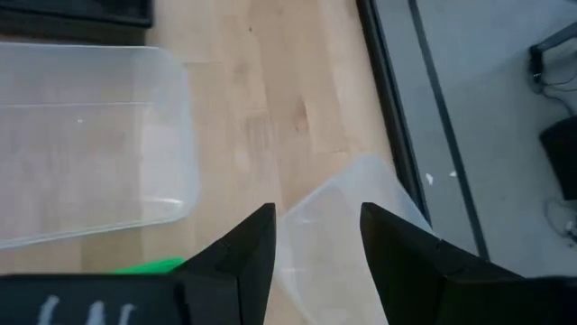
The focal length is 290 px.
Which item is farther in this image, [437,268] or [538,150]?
[538,150]

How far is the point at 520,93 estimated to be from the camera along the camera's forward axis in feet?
6.365

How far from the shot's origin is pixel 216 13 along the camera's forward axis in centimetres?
34.0

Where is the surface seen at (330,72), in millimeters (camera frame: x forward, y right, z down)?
(375, 53, -119)

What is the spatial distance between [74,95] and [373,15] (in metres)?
0.374

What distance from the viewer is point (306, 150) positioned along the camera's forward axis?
13.18 inches

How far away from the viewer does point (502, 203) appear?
160.0 cm

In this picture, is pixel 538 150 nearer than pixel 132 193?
No

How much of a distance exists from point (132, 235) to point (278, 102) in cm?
20.1

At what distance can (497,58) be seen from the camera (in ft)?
6.468

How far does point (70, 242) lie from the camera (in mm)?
239

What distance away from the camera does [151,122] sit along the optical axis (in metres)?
0.284

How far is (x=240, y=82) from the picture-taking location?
1.077 ft

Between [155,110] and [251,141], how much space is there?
100mm

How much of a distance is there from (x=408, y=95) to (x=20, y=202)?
1634 mm

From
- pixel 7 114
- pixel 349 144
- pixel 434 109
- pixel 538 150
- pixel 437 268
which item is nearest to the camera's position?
pixel 437 268

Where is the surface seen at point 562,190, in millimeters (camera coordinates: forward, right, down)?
(1776, 1677, 160)
